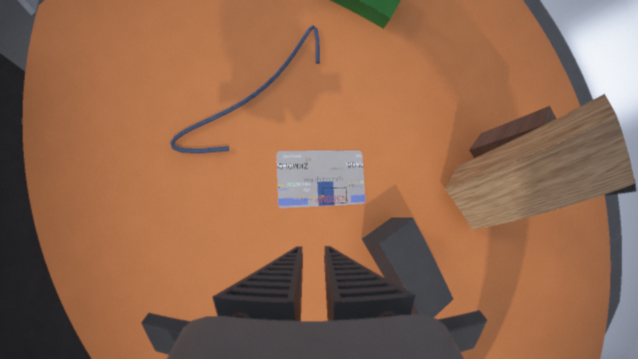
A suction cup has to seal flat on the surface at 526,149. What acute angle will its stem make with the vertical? 90°.
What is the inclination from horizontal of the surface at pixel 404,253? 0°.
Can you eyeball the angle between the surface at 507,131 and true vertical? 0°.
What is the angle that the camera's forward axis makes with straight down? 13°.
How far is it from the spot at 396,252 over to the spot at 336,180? 9 centimetres.
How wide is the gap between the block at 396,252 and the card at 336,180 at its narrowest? 3 centimetres.
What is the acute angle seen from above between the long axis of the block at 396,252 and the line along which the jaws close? 59°.
